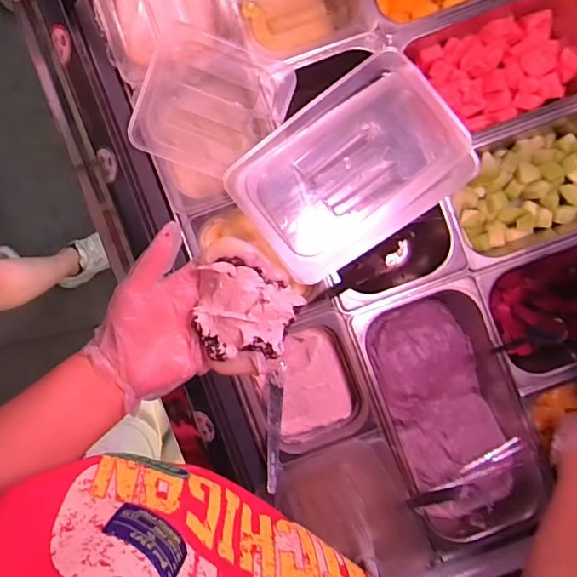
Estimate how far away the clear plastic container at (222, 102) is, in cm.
63.3
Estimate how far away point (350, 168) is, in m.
0.579
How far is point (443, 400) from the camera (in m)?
0.653
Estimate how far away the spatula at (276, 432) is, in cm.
65.2
